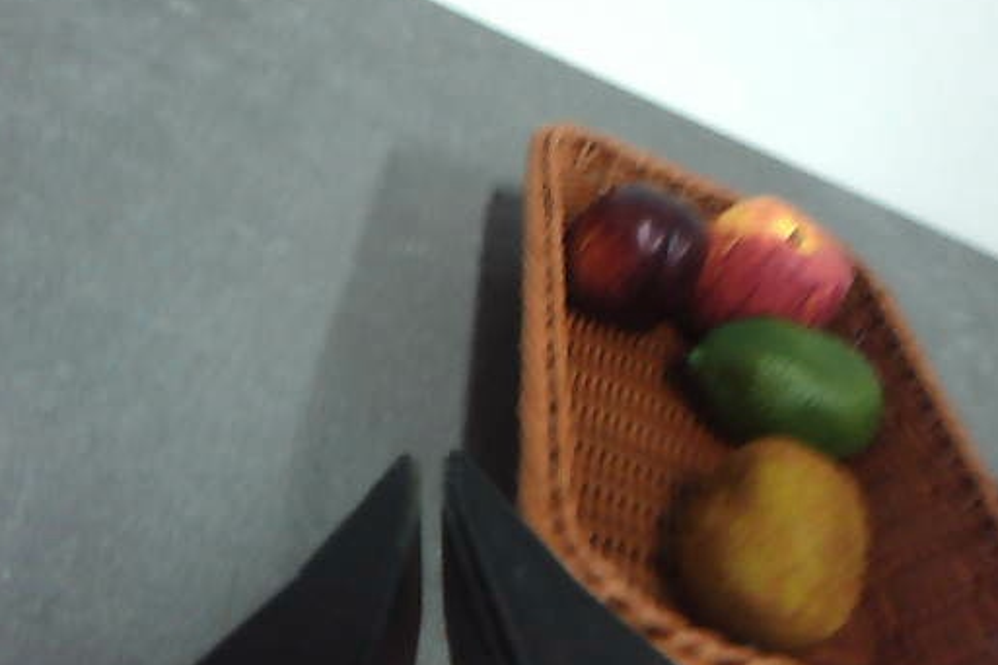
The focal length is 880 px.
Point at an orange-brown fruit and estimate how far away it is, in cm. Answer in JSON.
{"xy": [771, 539], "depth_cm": 27.5}
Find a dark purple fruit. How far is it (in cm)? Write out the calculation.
Location: (635, 251)
Edge pixels: (608, 319), (657, 190)
Size in pixels = √((657 − 608)² + (319 − 190)²) = 138 px
Actual size ≈ 6.1 cm
Depth = focal length × actual size ÷ size in pixels = 880 × 6.1 ÷ 138 = 38.9 cm
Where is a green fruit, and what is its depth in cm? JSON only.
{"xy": [790, 382], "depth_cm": 35.3}
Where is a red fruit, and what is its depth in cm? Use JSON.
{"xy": [775, 263], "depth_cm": 38.8}
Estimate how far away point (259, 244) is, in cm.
36.8
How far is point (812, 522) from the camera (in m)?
0.28
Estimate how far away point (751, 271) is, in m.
0.39
